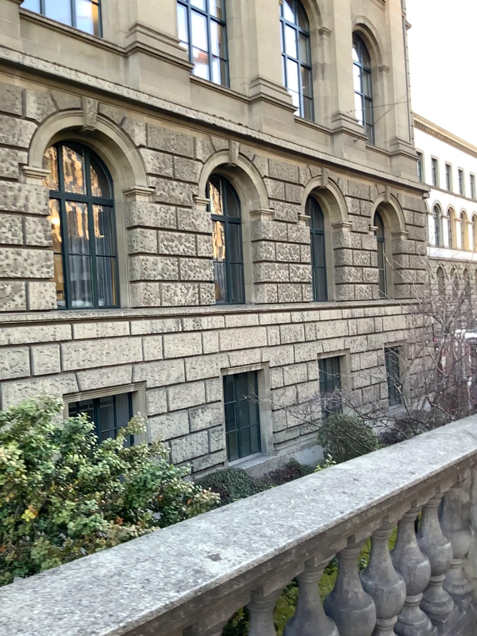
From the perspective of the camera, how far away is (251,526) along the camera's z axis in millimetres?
1507

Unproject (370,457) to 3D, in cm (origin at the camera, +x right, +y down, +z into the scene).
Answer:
(59, 65, 235)

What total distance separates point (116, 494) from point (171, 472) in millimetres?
288

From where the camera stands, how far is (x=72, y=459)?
219cm

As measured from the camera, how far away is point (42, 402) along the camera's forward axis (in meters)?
2.23

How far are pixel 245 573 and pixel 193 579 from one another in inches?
8.9

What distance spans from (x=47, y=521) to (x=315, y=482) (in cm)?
103

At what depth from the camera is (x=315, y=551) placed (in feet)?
5.71

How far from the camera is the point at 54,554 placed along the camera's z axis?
1.95 m

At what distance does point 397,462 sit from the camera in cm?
221

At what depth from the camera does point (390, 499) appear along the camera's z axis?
2002mm

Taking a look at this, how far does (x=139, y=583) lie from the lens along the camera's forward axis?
1.19 m

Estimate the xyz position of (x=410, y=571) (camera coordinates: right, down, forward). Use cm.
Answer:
(79, 119, 240)

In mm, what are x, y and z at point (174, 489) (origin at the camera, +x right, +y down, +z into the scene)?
(-295, 829, 2443)

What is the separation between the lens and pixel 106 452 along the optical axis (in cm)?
239
